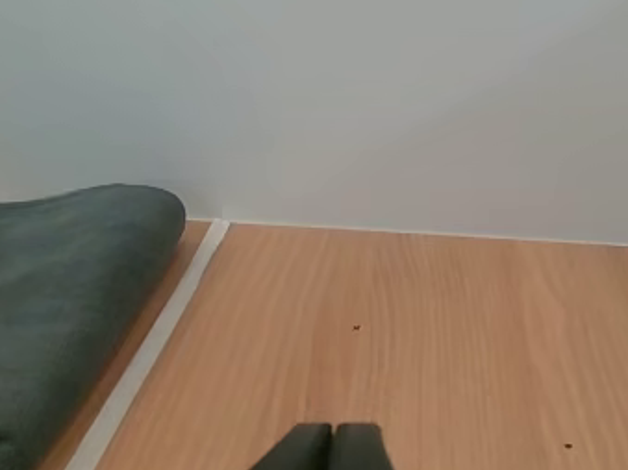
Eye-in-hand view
Query: What's the camera depth reading for the spot at column 204, row 467? (in millimetres) A rough figure will do. Reply in plain English.
Result: Relative to the camera, the spot at column 204, row 467 sits at a depth of 306 mm.
Query: What distance is the spot at column 175, row 4 from the camera at? (in millimetres) A rough figure will do. Reply in plain English.
Result: From where the picture was taken, the spot at column 175, row 4 is about 443 mm away.
Query: Tell me if the spot at column 130, row 106 is beyond 950 mm from the camera. Yes or no?
Result: no
Query: Which has the larger distance to the camera, the spot at column 597, row 37 or the spot at column 212, row 110? Reply in plain English.
Result: In this photo, of the spot at column 597, row 37 and the spot at column 212, row 110, the more distant one is the spot at column 212, row 110.
